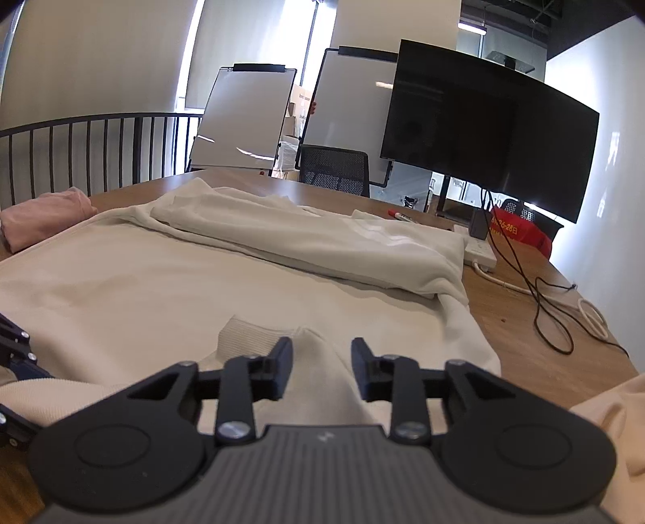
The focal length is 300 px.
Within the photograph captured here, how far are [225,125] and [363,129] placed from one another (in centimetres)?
79.2

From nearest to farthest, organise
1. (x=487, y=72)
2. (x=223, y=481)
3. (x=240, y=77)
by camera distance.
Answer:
(x=223, y=481) < (x=487, y=72) < (x=240, y=77)

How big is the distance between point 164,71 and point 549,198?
2243mm

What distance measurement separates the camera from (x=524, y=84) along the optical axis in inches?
41.44

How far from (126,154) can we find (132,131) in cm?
13.2

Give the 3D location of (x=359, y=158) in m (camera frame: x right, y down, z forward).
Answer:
(0.160, -0.602, 1.391)

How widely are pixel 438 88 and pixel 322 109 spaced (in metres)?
0.65

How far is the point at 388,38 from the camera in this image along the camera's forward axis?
1.30m

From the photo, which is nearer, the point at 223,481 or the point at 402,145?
the point at 223,481

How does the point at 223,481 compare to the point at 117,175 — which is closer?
the point at 223,481

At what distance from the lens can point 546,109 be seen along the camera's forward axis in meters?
1.07

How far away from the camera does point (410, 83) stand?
48.70 inches

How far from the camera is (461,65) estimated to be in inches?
44.05

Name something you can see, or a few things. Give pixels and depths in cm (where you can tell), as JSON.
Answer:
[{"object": "folded pink garment", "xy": [40, 222]}, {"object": "dark monitor", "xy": [483, 129], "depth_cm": 123.0}, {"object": "red marker", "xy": [400, 215]}, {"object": "power strip", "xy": [480, 250]}, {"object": "red bag", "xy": [520, 234]}]

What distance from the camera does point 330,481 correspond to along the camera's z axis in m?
0.05

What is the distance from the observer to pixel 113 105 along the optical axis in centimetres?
102.4

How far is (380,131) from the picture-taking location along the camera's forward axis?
57.76 inches

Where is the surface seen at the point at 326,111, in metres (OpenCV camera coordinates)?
(-0.002, -0.943, 1.497)
